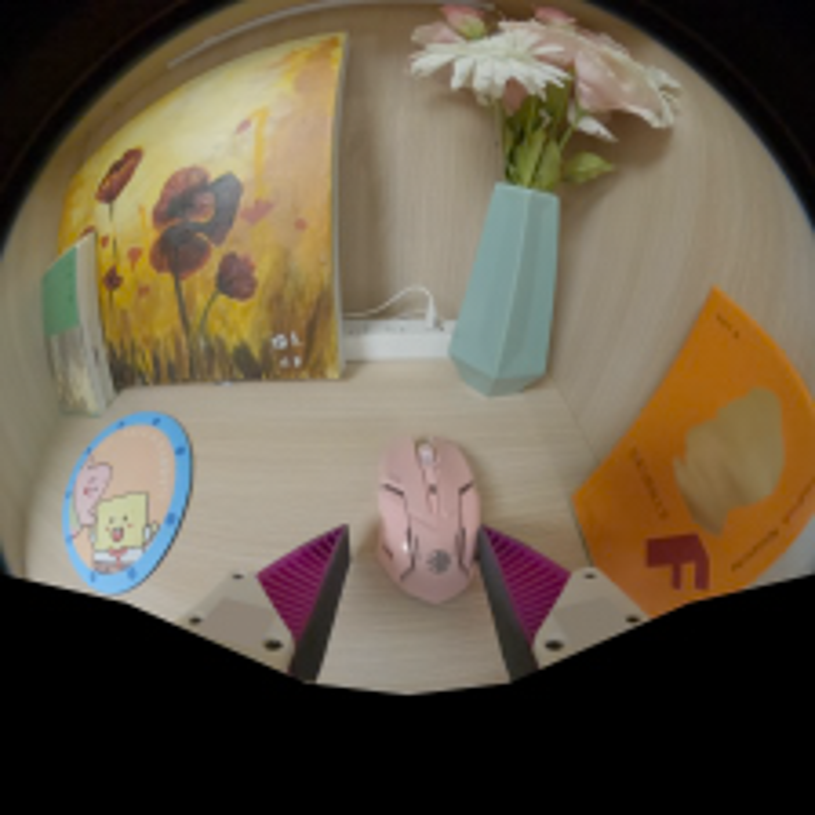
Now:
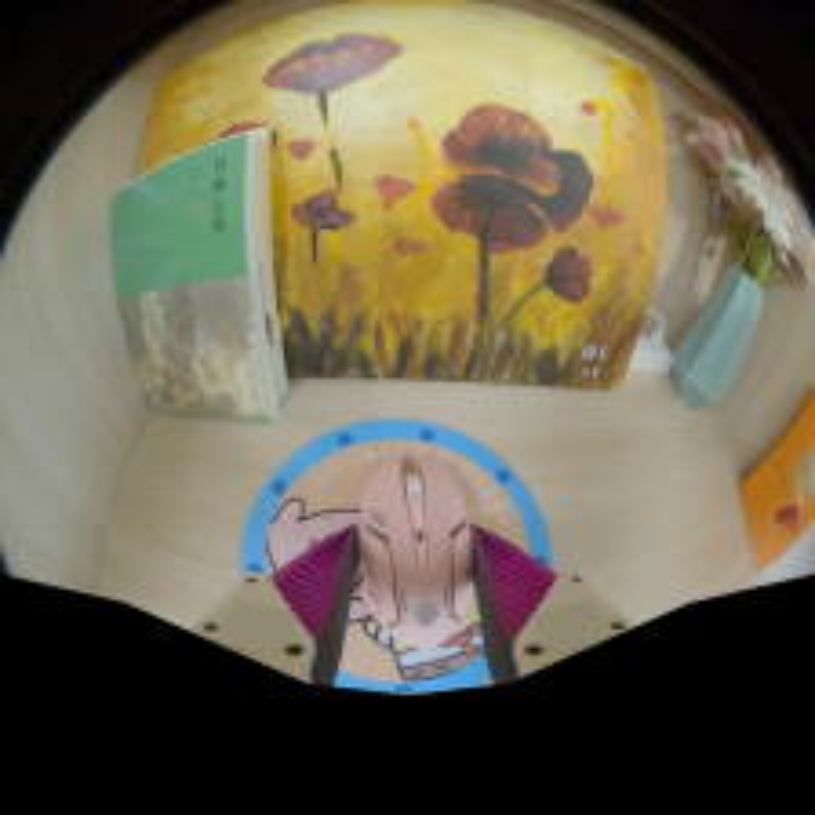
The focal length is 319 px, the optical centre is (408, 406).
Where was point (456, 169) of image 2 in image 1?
[158, 230]
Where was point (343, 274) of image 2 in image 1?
[122, 315]
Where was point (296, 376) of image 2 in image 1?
[118, 386]
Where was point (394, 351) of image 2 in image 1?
[151, 363]
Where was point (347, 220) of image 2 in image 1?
[120, 281]
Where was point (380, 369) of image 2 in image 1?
[148, 377]
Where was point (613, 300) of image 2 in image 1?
[284, 284]
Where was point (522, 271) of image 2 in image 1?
[200, 286]
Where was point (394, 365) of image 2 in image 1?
[154, 373]
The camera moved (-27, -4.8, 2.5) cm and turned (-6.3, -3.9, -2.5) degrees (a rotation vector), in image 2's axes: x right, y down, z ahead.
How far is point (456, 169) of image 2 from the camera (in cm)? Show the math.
In image 1: (158, 230)
Lens distortion: too large to triangulate
Depth ≈ 17.6 cm
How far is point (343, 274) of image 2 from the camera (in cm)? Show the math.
In image 1: (122, 315)
Lens distortion: too large to triangulate
Depth ≈ 23.0 cm
